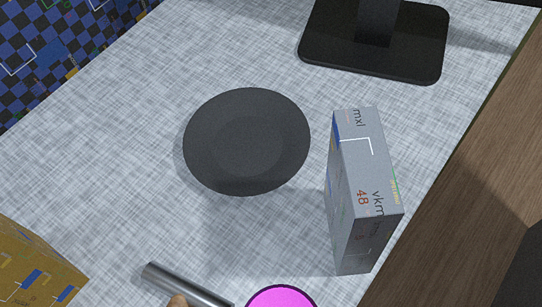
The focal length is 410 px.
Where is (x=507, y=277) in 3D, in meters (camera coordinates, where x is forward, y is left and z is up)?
(1.151, -0.659, -0.344)

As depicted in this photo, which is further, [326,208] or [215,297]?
[326,208]

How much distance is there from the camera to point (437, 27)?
0.654 meters

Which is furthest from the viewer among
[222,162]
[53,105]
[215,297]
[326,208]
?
[53,105]

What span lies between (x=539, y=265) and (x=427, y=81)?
666mm

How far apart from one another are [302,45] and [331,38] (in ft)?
0.155

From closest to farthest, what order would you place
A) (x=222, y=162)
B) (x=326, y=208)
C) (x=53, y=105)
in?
(x=326, y=208) < (x=222, y=162) < (x=53, y=105)

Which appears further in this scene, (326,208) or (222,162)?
(222,162)

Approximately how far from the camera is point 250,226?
1.705 ft

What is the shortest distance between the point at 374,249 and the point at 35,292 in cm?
34.7

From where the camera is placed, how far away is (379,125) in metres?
0.360

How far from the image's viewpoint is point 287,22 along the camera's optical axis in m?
0.695

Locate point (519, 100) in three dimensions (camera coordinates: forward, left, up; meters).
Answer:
(1.478, -0.890, 0.188)

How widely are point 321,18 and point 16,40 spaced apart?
21.38 inches

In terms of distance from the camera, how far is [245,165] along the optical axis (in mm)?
559

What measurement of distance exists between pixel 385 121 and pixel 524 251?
0.840m

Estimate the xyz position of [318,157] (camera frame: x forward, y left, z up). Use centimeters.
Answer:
(56.3, -6.5, -0.5)

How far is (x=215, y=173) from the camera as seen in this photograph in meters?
0.549

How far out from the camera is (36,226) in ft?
1.765

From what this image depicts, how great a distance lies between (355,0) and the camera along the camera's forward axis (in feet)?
2.288

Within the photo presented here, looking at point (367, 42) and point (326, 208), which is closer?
point (326, 208)

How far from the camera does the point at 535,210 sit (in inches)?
50.15

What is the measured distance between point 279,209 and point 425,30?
375 millimetres
